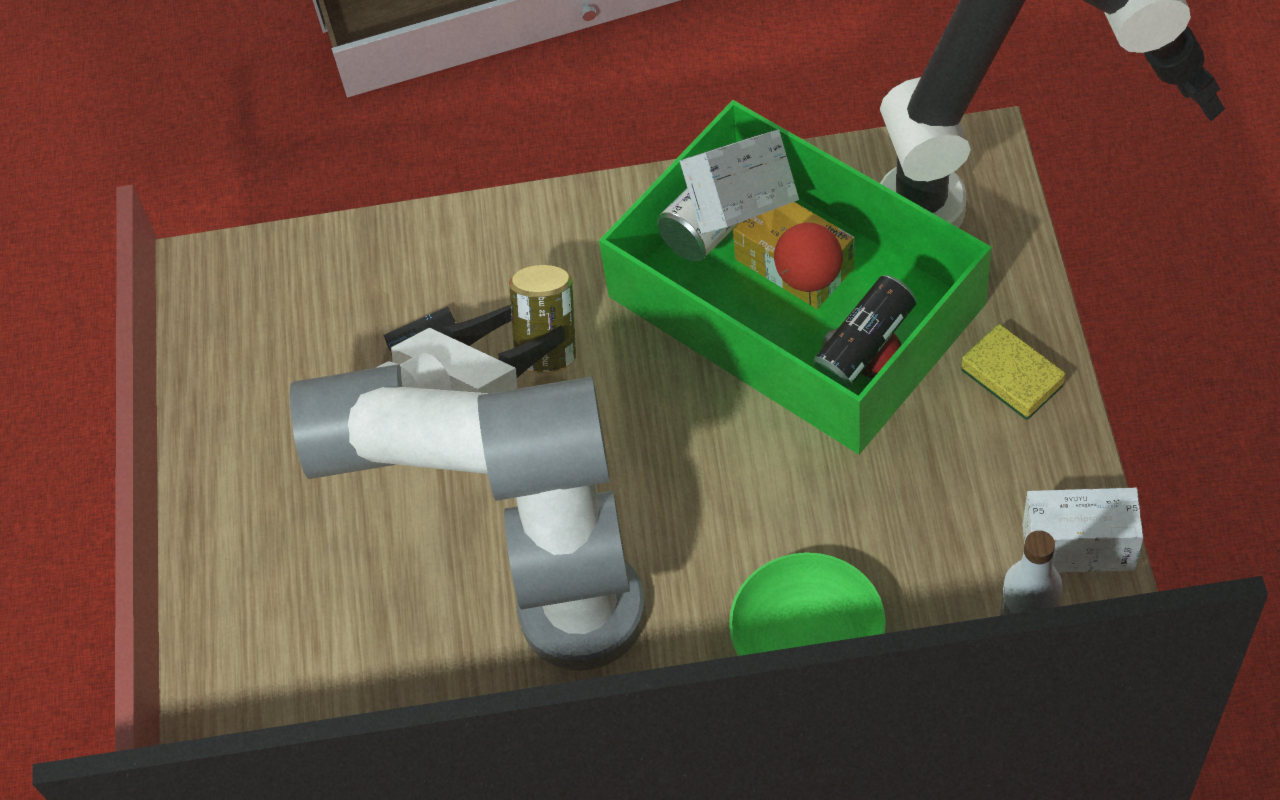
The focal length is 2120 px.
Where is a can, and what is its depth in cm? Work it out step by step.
Location: (543, 312)
Endpoints: (512, 320), (573, 317)
Span in pixels = √((573 − 512)² + (320 − 317)²) = 61 px
True span ≈ 7.1 cm
Depth = focal length × true span / span in pixels = 2120 × 7.1 / 61 = 246.8 cm
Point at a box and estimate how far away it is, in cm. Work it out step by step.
Location: (1088, 527)
Endpoints: (1081, 489), (1084, 571)
Span in pixels = √((1084 − 1081)² + (571 − 489)²) = 82 px
True span ≈ 9.5 cm
Depth = focal length × true span / span in pixels = 2120 × 9.5 / 82 = 245.6 cm
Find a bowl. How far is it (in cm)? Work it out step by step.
Location: (804, 604)
Endpoints: (731, 610), (874, 588)
Span in pixels = √((874 − 731)² + (610 − 588)²) = 145 px
True span ≈ 15.9 cm
Depth = focal length × true span / span in pixels = 2120 × 15.9 / 145 = 232.5 cm
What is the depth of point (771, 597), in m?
2.37
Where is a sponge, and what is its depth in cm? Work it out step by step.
Location: (1013, 371)
Endpoints: (977, 344), (1049, 398)
Span in pixels = √((1049 − 977)² + (398 − 344)²) = 90 px
True span ≈ 10.7 cm
Depth = focal length × true span / span in pixels = 2120 × 10.7 / 90 = 252.0 cm
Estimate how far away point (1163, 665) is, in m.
2.06
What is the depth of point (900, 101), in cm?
249.0
